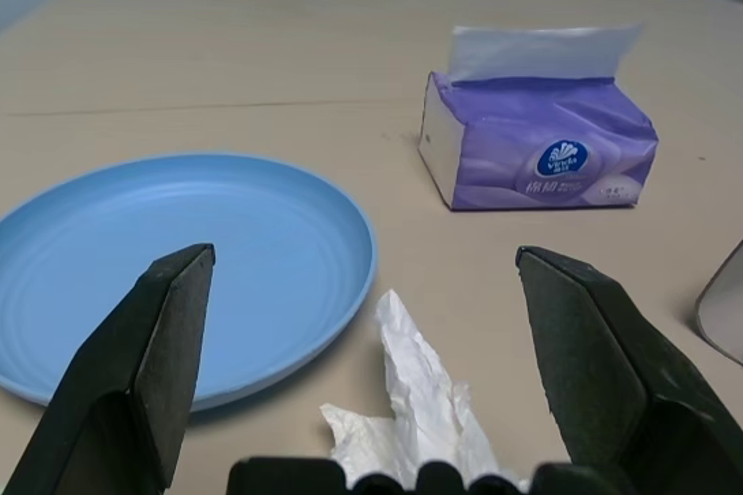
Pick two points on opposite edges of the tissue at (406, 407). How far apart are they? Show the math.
True span ~ 4.5 cm
Edges: (336, 442), (457, 383)
Span in the image = sqrt((457 - 336)**2 + (442 - 383)**2) = 135 px
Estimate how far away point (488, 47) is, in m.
0.306
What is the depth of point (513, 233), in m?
0.305
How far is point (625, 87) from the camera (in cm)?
52.3
